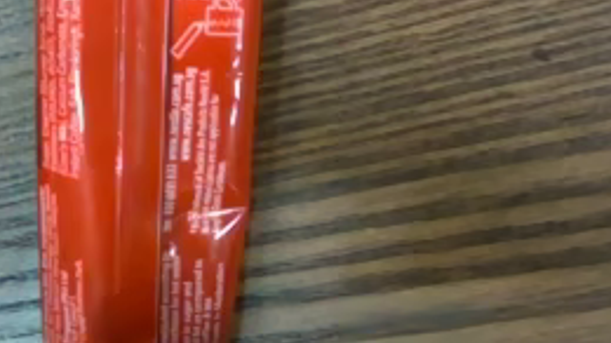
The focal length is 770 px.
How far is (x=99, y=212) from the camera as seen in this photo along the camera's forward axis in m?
0.10

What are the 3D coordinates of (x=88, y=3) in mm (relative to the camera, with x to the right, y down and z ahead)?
(-26, -20, 89)

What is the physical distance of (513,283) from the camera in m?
0.11

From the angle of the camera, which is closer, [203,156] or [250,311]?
[203,156]

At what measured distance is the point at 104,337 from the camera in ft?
0.33

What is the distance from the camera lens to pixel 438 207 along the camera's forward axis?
0.11 meters

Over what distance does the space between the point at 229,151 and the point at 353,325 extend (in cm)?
3.6

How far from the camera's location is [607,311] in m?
0.11

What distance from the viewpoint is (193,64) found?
0.09 meters

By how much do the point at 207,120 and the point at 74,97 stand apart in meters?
0.02

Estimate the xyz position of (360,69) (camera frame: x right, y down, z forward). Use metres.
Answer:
(0.007, -0.014, 0.104)

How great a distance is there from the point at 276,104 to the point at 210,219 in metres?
0.02

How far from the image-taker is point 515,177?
0.352ft

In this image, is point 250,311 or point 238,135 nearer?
point 238,135

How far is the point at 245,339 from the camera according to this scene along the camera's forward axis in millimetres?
121

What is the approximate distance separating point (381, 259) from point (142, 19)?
49mm

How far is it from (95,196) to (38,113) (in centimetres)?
1.4

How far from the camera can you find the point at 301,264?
115 millimetres

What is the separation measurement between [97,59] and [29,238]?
0.04m

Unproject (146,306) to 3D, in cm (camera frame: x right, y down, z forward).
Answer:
(-2.1, 1.8, 10.1)
